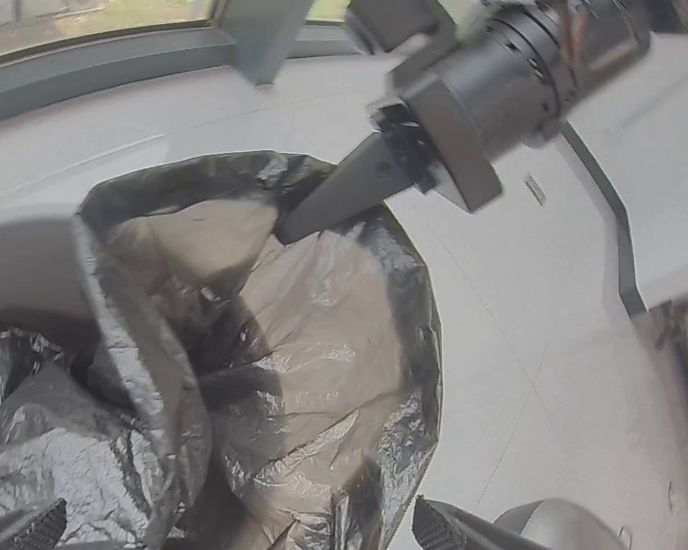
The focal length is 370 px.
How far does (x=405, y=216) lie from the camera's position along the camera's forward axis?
78.1 centimetres

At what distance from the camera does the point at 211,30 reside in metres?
0.638

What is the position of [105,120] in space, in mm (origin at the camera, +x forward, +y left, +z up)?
(468, 345, 253)

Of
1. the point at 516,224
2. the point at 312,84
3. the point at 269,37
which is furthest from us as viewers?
the point at 516,224

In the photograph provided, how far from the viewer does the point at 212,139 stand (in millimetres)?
571

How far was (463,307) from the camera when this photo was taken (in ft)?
2.487

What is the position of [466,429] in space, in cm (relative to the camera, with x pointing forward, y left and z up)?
(62.3, -22.7, -25.9)

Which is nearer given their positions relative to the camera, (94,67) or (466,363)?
(94,67)

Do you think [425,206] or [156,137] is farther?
[425,206]

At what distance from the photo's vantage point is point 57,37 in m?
0.409

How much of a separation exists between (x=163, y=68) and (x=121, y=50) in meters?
0.085

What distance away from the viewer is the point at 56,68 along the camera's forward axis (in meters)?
0.400

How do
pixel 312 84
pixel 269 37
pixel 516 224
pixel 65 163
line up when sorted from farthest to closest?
1. pixel 516 224
2. pixel 312 84
3. pixel 269 37
4. pixel 65 163

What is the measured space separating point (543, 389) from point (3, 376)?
0.996 metres

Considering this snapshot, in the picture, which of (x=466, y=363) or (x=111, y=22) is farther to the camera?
(x=466, y=363)

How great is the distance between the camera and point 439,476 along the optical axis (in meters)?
0.543

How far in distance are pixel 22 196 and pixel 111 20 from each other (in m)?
0.355

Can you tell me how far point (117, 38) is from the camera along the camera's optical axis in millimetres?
492

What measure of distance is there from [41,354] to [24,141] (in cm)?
41.9

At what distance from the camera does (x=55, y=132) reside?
0.409m

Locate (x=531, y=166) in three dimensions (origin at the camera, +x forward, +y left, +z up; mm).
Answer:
(1549, -806, 463)

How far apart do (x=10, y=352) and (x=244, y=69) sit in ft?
2.341

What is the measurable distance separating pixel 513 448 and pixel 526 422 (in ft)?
0.274
